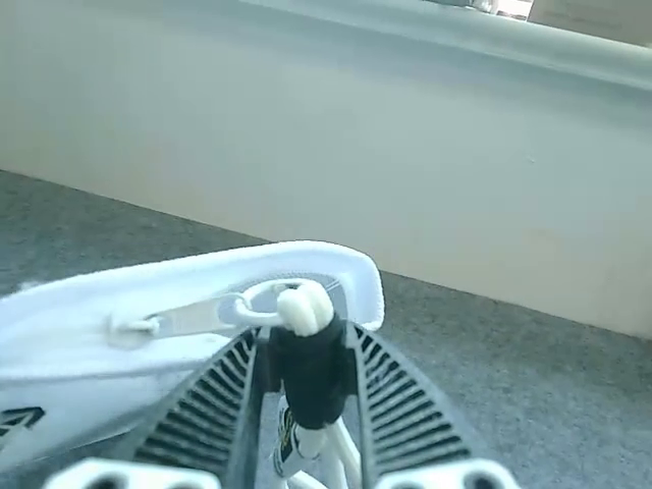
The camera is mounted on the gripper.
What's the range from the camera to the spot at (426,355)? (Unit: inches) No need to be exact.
16 inches
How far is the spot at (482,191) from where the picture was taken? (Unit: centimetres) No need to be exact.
46 centimetres
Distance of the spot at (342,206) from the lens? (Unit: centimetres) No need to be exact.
50 centimetres
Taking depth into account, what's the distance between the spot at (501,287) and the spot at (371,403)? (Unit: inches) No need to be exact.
18 inches
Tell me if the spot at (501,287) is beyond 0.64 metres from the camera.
no
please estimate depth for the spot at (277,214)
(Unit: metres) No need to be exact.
0.52 metres
